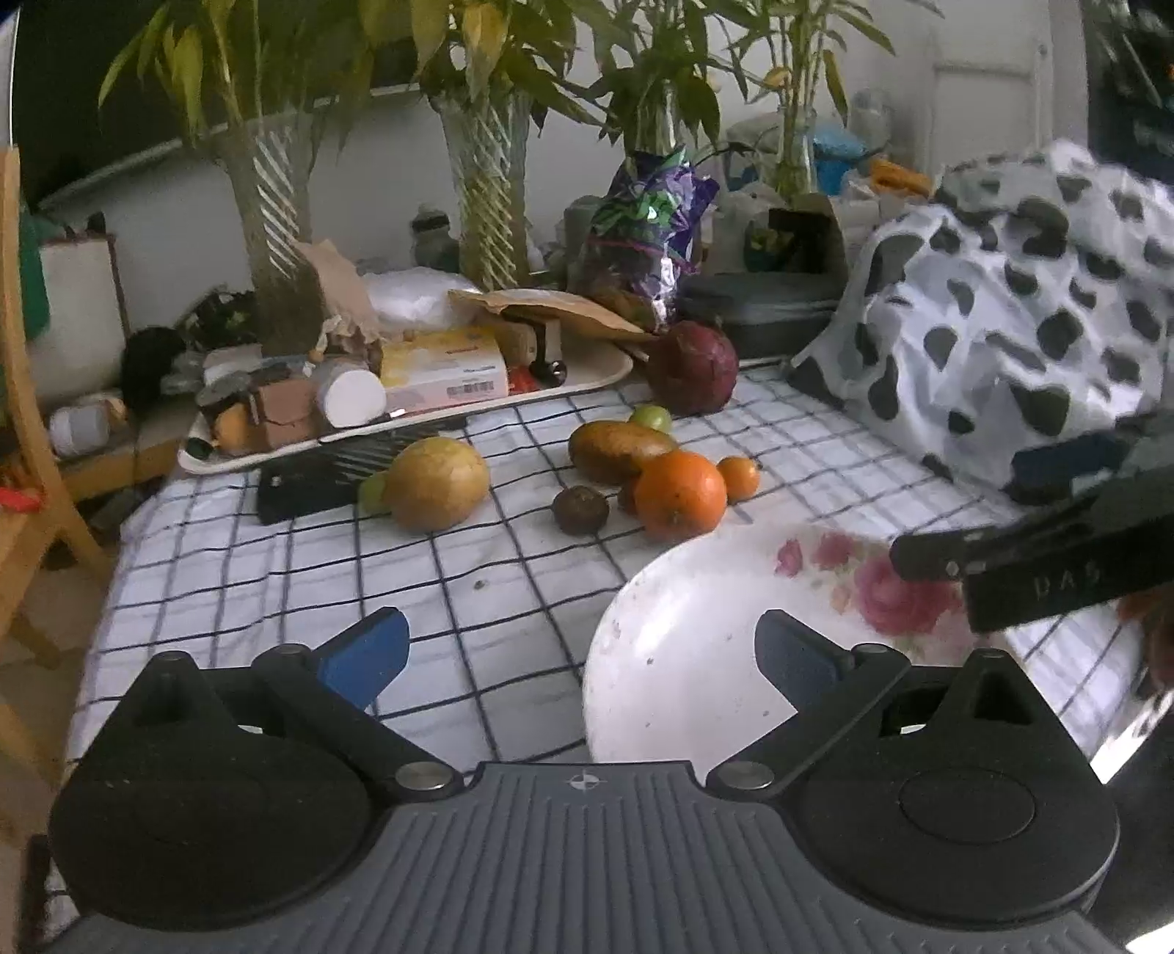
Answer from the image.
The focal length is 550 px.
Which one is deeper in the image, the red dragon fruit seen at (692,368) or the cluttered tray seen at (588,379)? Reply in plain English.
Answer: Of the two, the cluttered tray seen at (588,379) and the red dragon fruit seen at (692,368), the farther is the cluttered tray.
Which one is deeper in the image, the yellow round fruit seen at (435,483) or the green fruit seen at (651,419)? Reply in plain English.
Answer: Of the two, the green fruit seen at (651,419) and the yellow round fruit seen at (435,483), the farther is the green fruit.
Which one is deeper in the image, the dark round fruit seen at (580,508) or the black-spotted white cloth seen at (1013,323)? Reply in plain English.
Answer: Of the two, the black-spotted white cloth seen at (1013,323) and the dark round fruit seen at (580,508), the farther is the black-spotted white cloth.
